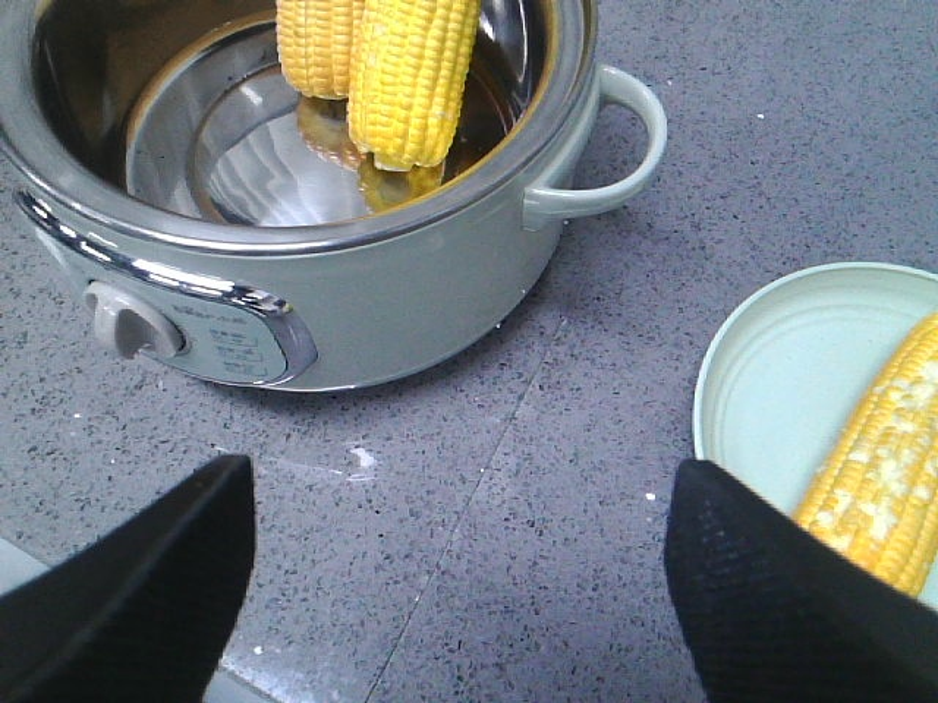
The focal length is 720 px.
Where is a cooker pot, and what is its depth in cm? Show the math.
Pixel: (411, 293)
Opposite edges: (15, 196), (632, 196)
Span in the image = 632 - 15 = 617 px
Actual span ~ 22.1 cm
Depth = focal length * actual span / span in the image = 720 * 22.1 / 617 = 25.8 cm
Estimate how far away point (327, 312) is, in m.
0.264
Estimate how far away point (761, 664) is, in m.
0.089
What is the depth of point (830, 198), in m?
0.426
